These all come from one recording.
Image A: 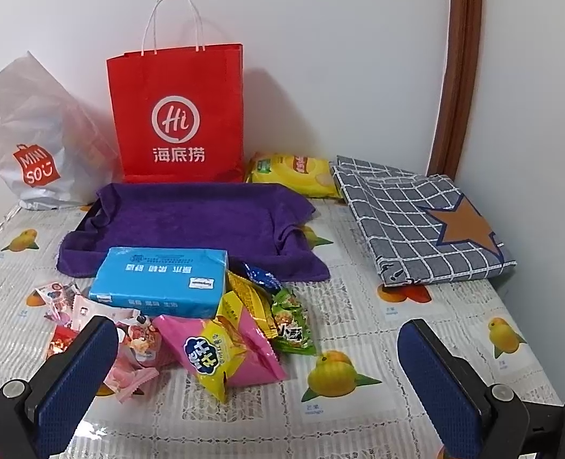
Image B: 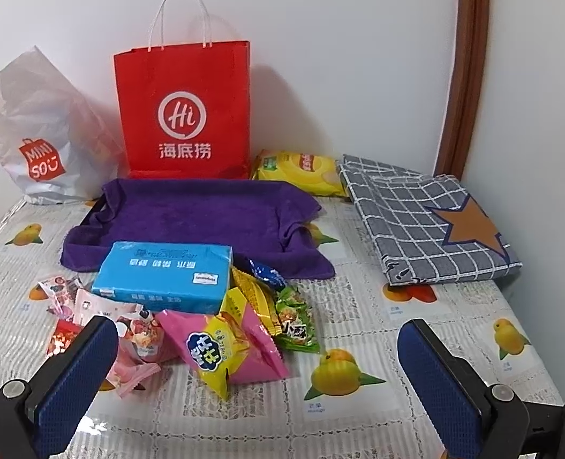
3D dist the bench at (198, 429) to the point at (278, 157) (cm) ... 50
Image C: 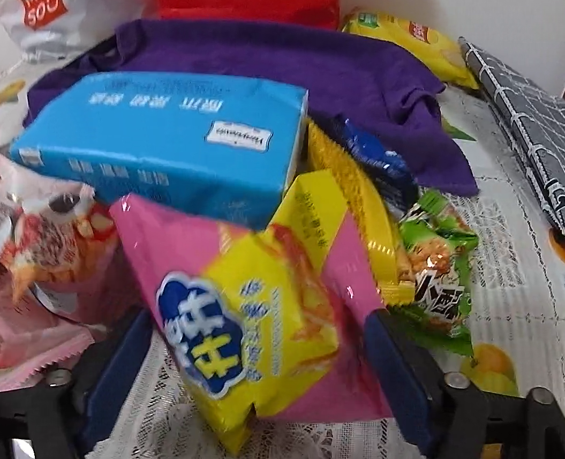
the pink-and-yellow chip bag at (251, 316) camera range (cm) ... 9
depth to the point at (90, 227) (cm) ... 11
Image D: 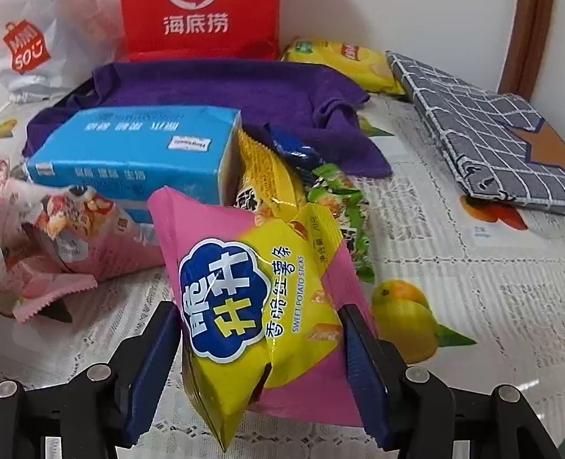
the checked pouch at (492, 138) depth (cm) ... 34
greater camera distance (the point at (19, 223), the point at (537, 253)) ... point at (537, 253)
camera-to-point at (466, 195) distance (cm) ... 28
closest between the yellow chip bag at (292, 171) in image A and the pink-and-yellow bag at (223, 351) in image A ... pink-and-yellow bag
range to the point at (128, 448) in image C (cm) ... 10
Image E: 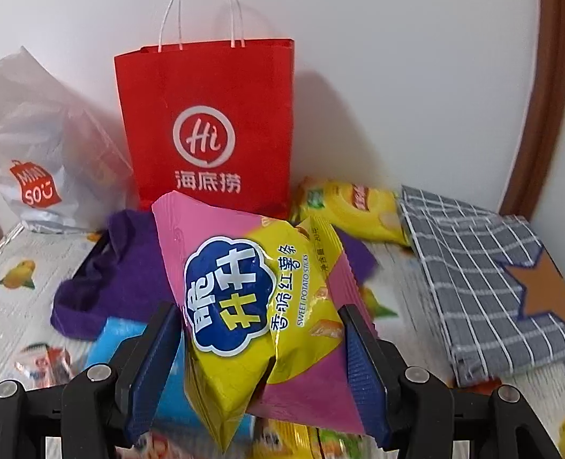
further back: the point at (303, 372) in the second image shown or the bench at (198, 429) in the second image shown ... point at (303, 372) in the second image shown
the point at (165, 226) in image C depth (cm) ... 10
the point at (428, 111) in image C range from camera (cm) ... 22
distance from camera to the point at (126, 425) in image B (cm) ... 24
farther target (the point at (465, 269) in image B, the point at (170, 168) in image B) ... point at (170, 168) in image B
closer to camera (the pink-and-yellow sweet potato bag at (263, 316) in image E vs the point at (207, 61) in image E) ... pink-and-yellow sweet potato bag at (263, 316) in image E
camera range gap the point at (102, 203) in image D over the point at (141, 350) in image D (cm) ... 9
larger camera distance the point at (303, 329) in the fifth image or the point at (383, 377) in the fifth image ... point at (303, 329) in the fifth image
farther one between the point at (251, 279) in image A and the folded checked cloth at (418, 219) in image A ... folded checked cloth at (418, 219) in image A
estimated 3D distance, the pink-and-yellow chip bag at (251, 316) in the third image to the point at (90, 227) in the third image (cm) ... 7
